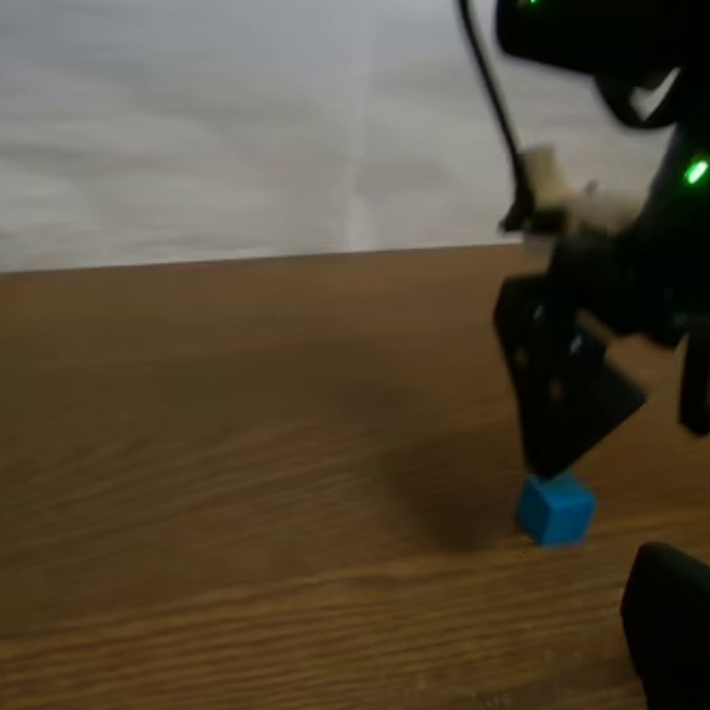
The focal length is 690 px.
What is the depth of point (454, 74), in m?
0.63
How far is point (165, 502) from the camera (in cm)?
36.5
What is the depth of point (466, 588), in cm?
32.5
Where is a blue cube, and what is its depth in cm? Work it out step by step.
Pixel: (553, 500)
Edge pixels: (518, 514), (593, 505)
Size in the image = √((593 - 518)² + (514 - 505)²) = 76 px
Real size ≈ 3.8 cm
Distance from the camera = focal length × real size / size in the image = 690 × 3.8 / 76 = 34.5 cm
